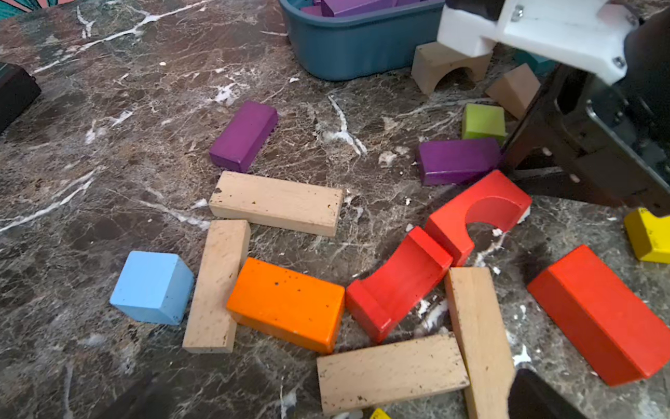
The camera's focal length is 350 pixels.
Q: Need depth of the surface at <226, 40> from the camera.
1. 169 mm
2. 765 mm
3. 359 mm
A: 3. 359 mm
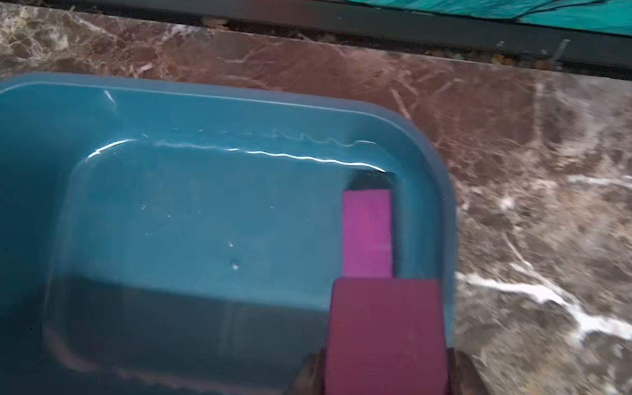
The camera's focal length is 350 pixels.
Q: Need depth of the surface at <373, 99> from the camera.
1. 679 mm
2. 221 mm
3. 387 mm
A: 2. 221 mm
